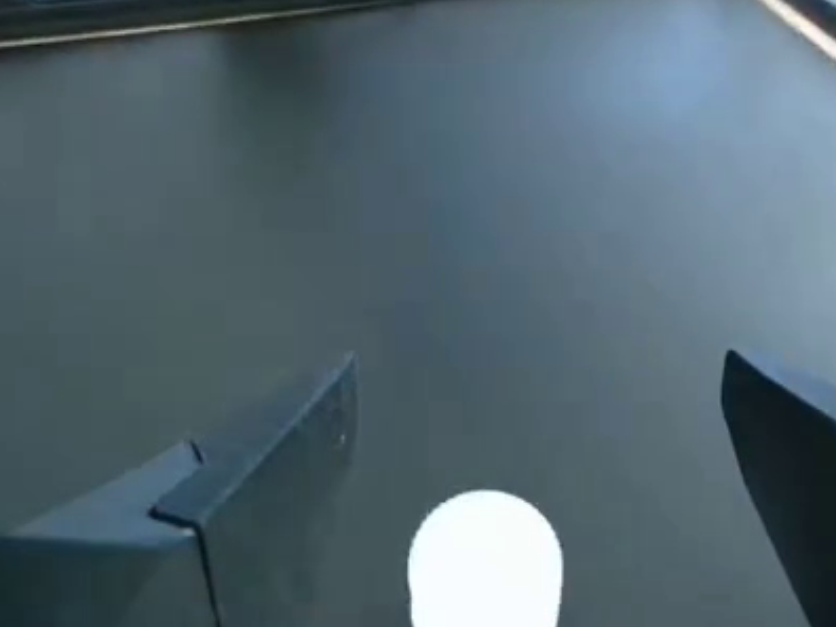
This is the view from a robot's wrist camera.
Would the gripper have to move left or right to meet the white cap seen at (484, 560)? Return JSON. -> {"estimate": "left"}
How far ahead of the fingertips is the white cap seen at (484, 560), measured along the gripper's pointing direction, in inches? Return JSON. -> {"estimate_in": 0.6}
